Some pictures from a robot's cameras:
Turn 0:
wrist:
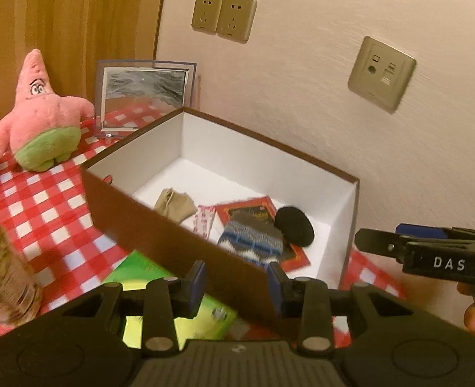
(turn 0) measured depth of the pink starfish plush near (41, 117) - 38.0 cm
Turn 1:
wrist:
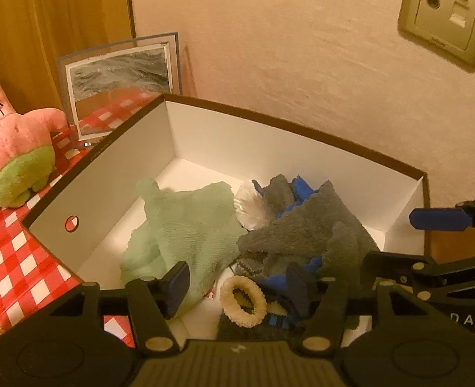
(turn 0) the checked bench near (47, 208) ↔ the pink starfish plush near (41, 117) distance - 16.7 cm
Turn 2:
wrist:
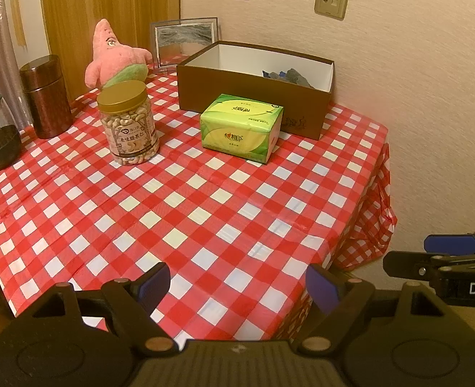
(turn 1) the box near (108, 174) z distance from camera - 29.5 cm
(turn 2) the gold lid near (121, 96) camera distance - 41.2 cm
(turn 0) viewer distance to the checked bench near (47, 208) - 37.9 cm
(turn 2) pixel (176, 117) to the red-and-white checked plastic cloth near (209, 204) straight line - 28.1 cm
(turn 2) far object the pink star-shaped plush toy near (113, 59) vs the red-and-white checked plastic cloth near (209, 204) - the pink star-shaped plush toy
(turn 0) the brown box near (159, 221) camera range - 27.7 cm
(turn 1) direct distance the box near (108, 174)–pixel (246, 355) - 29.2 cm
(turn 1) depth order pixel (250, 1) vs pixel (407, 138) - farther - pixel (250, 1)
